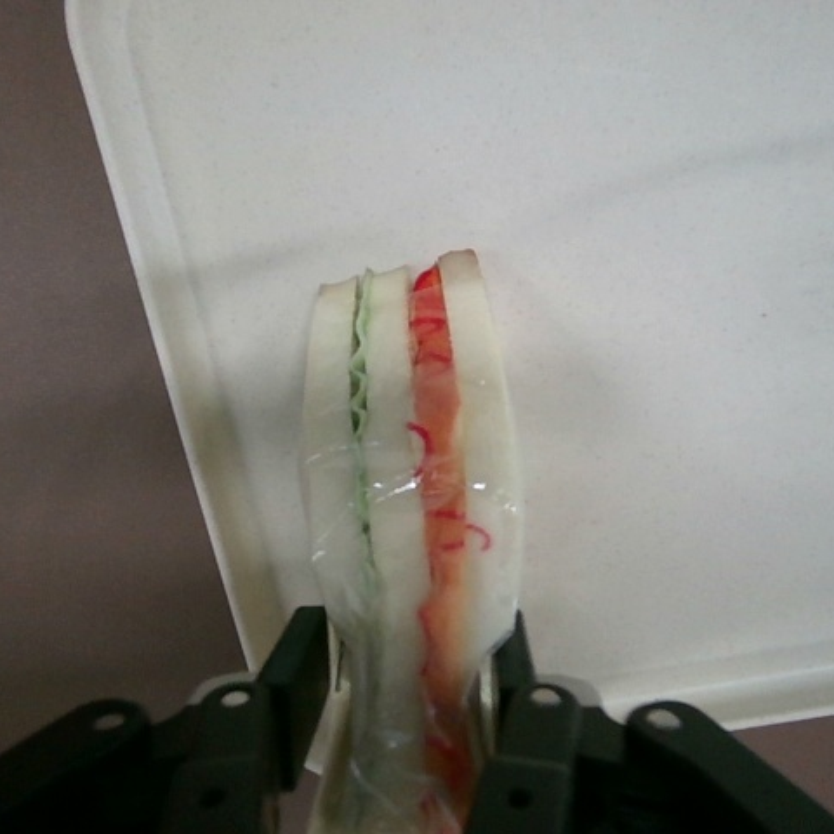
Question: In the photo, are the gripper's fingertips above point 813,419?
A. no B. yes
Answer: A

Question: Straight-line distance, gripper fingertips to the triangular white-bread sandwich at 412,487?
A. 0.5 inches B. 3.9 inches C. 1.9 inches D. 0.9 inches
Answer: C

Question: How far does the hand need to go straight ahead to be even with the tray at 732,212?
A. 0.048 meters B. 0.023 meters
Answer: A

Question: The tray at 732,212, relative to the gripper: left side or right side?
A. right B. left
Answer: A

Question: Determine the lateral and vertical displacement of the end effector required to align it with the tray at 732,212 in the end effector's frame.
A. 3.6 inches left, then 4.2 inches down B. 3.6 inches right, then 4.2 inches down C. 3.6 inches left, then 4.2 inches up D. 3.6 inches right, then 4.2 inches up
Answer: D

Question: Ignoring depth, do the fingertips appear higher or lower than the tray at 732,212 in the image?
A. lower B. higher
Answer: A

